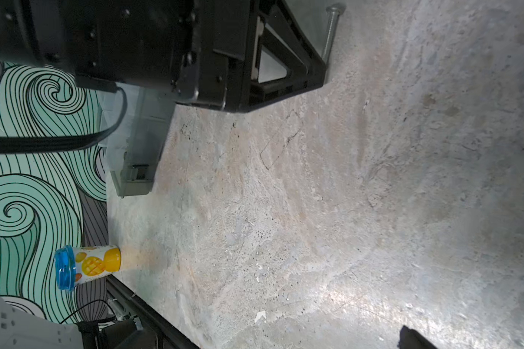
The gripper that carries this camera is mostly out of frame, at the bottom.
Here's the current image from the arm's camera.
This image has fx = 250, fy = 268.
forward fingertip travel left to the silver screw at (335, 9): 0.153 metres
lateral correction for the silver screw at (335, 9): right
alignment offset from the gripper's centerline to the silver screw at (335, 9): right: 0.046 metres / up: 0.123 metres
